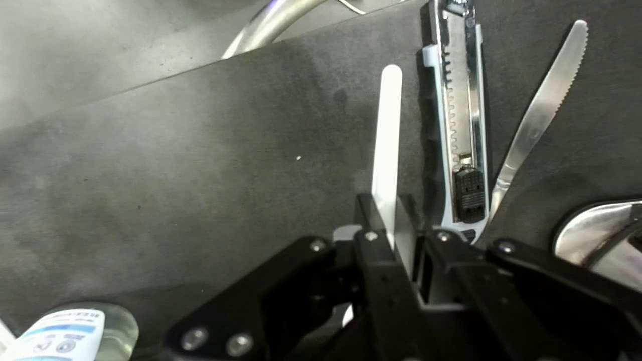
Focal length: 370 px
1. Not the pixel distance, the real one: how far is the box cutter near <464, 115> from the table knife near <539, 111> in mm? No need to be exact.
About 57 mm.
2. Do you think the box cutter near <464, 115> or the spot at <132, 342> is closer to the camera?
The box cutter near <464, 115> is in front.
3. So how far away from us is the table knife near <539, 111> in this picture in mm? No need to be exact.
About 233 mm.
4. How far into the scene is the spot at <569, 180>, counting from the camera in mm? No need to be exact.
About 252 mm from the camera.
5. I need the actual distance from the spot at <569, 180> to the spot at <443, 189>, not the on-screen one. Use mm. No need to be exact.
Estimated: 94 mm.
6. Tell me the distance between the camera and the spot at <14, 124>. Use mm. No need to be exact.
The spot at <14, 124> sits about 229 mm away.
